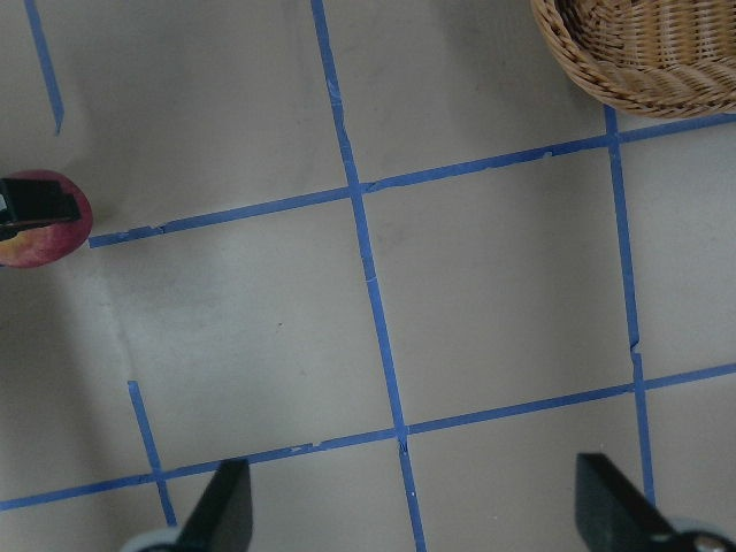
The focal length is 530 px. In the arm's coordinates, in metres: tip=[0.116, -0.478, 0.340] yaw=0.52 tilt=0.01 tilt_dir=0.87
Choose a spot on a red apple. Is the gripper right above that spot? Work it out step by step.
Red apple: pixel (37, 246)
Going straight down, the gripper lands at: (382, 298)
Error right in the image ~ -0.271 m
Error up in the image ~ 0.060 m
Image right, in the arm's axes = (cos(yaw), sin(yaw)) = (cos(0.52), sin(0.52)) = (0.868, 0.497)
Image up, in the arm's axes = (-sin(yaw), cos(yaw)) = (-0.497, 0.868)
Move = error right * image right + error up * image up = -0.271 * (0.868, 0.497) + 0.060 * (-0.497, 0.868) = (-0.265, -0.083) m
Target = tip + move = (0.116, -0.478) + (-0.265, -0.083) = (-0.149, -0.561) m
Distance to move = sqrt((-0.265)**2 + (-0.083)**2) = 0.278 m
Lined up (within 0.02 m)? 0.278 >= 0.02, so no
